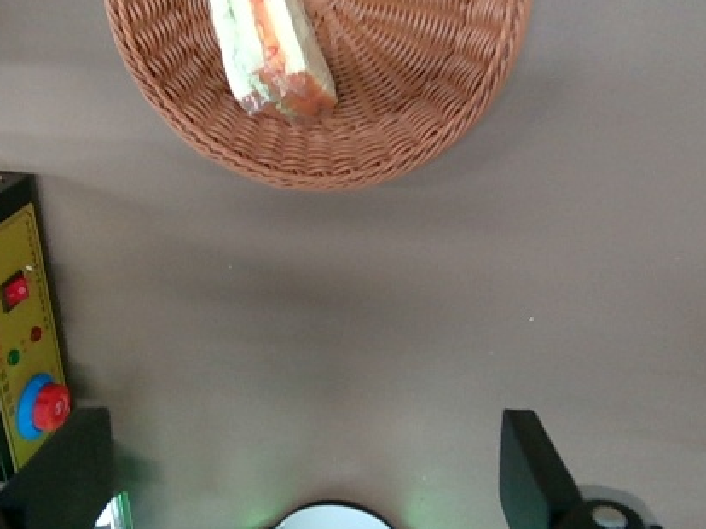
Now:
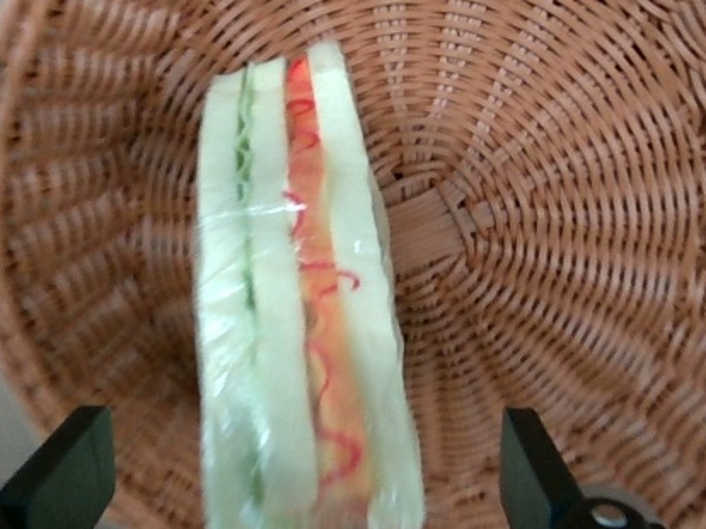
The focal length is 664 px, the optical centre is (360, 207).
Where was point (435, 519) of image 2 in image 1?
[372, 136]
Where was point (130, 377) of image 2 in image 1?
[209, 102]
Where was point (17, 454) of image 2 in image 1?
[168, 169]
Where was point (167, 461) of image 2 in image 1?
[234, 134]
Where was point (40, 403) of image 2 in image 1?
[168, 109]
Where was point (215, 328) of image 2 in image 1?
[219, 24]
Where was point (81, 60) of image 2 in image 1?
out of view
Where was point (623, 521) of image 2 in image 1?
on the gripper
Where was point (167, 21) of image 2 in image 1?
out of view
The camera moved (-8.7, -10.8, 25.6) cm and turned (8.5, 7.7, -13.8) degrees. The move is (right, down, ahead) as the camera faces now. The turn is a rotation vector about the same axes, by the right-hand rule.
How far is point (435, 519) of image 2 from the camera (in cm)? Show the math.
Match in image 1: (372, 136)
Lens distortion: small
With the camera's turn undone = (372, 136) rotated by (-8.5, -7.7, 13.8) degrees = (288, 228)
Parallax in y = 228 - 519 = -291 px
Pixels from centre = 228 - 207 = 21 px
Depth = (focal length · move down - pixels from centre · move ahead) / parallax = (664 · (-10.8) - 21 · 25.6) / (-291) = (-7171.2 - 537.6) / (-291) = -7708.8 / (-291) = 26.5 cm
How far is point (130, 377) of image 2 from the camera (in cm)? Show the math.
Match in image 1: (209, 102)
Lens distortion: small
With the camera's turn undone = (209, 102) rotated by (-8.5, -7.7, 13.8) degrees = (134, 154)
Parallax in y = 154 - 377 = -223 px
Pixels from centre = 154 - 207 = -53 px
Depth = (focal length · move down - pixels from centre · move ahead) / parallax = (664 · (-10.8) - (-53) · 25.6) / (-223) = (-7171.2 - (-1356.8)) / (-223) = -5814.4 / (-223) = 26.1 cm
